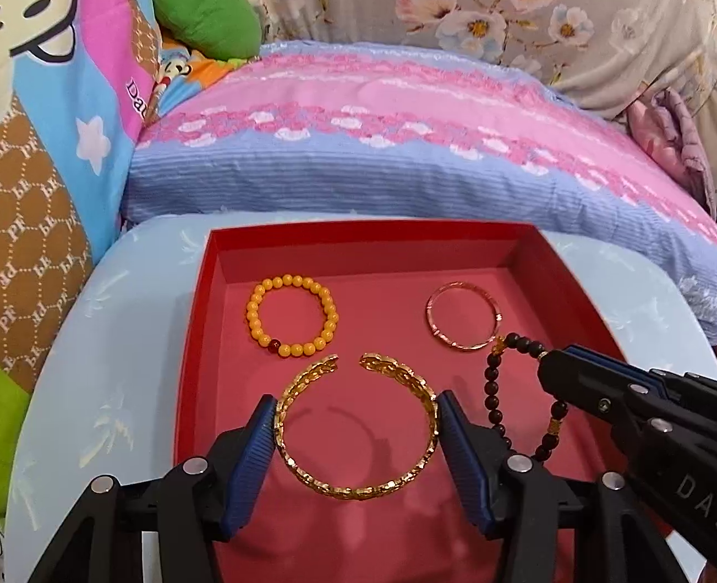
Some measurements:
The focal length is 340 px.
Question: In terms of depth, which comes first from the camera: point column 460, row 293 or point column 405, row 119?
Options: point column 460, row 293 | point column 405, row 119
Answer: point column 460, row 293

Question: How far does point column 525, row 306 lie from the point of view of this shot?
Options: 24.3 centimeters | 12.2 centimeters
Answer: 24.3 centimeters

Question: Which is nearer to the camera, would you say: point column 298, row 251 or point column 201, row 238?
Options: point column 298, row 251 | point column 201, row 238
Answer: point column 298, row 251

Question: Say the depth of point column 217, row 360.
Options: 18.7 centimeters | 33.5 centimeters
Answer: 18.7 centimeters

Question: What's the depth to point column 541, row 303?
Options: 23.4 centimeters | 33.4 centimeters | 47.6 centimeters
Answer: 23.4 centimeters

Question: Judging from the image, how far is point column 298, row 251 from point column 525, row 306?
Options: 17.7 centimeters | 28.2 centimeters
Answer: 17.7 centimeters

